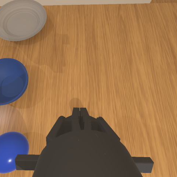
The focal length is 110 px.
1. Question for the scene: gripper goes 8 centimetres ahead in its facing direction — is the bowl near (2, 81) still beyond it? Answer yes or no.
Yes
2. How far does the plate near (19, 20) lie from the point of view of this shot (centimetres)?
The plate near (19, 20) sits about 34.2 centimetres away.
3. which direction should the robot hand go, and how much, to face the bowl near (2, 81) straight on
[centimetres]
That's 18.4 centimetres left and 2.2 centimetres up.
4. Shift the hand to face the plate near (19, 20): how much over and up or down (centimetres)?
Adjust 17.2 centimetres left and 18.6 centimetres up.
